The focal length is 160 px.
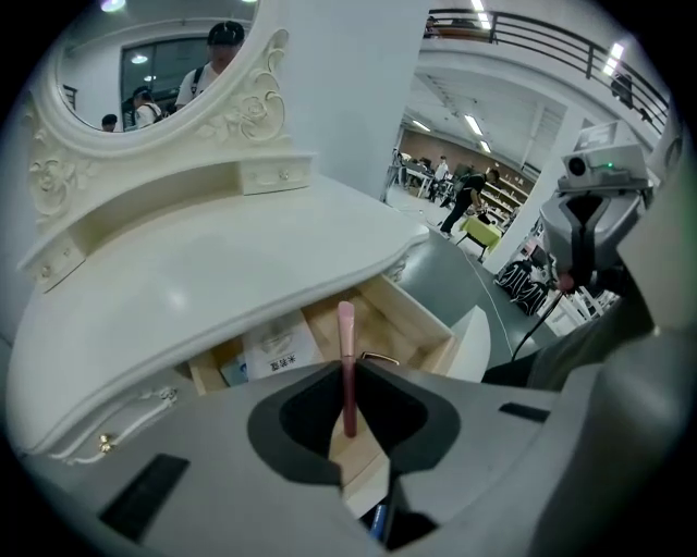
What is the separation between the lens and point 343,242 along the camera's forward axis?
0.234 meters

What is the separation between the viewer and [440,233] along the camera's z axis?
262.1 centimetres

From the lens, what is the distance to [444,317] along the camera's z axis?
1148 millimetres

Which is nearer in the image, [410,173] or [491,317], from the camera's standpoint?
[491,317]

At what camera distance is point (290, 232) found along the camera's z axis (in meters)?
0.228

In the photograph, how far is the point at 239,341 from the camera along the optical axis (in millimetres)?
228

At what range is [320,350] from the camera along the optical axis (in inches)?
9.91

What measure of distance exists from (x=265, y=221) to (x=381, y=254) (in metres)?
0.190

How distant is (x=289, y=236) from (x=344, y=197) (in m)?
0.227

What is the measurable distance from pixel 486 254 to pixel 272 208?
3.163 meters

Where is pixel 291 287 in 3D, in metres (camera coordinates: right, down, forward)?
(-0.055, 0.008, 0.160)

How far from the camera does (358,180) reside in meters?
0.663

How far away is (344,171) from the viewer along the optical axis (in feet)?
1.910

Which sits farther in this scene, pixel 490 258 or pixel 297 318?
pixel 490 258

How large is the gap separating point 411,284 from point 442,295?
30.9 cm

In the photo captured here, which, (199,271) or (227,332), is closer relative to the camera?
(227,332)

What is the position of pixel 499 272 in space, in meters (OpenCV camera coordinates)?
(2.090, -0.100, 1.773)
